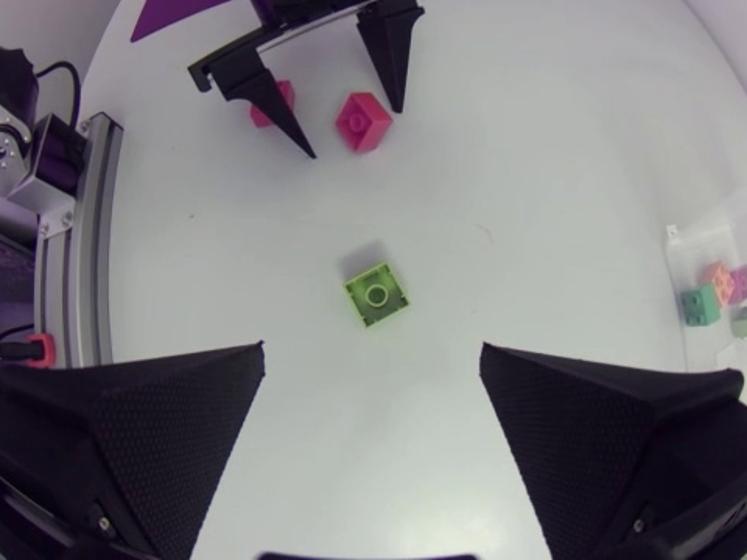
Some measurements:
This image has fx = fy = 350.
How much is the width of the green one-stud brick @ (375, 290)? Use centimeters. 3.1
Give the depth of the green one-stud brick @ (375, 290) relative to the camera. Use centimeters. 22.2
